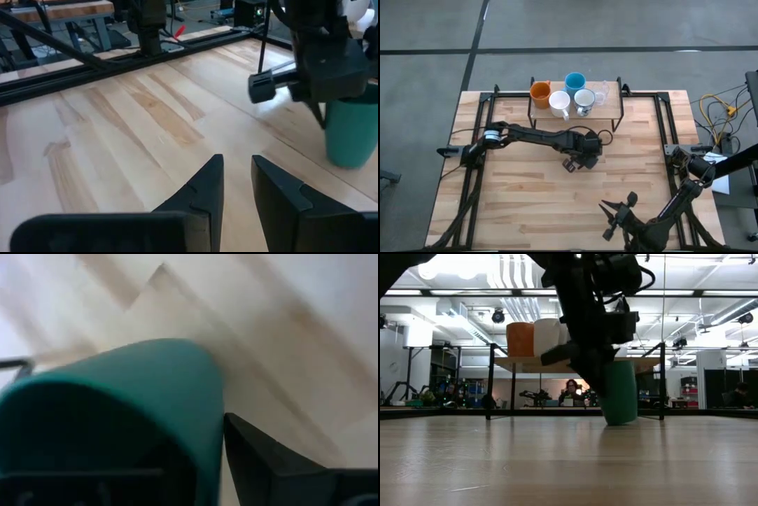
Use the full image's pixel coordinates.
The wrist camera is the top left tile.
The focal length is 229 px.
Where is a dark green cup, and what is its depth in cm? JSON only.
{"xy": [356, 133], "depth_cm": 27.5}
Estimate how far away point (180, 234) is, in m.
0.035
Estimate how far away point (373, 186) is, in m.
0.297
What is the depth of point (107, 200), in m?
0.278
